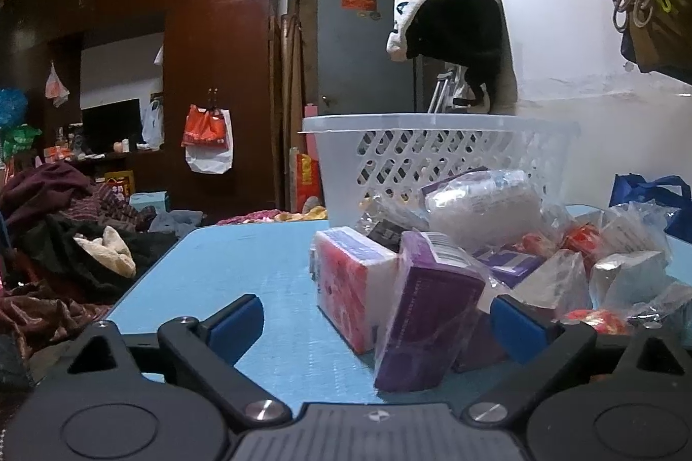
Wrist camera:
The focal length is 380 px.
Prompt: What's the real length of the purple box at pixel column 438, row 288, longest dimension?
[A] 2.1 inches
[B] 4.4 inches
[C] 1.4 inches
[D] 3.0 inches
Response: D

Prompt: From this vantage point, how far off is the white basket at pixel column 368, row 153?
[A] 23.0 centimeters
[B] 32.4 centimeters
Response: B

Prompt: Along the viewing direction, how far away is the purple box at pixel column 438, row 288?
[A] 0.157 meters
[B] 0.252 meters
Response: A

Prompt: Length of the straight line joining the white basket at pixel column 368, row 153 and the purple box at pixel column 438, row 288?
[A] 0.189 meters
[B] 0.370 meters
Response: A

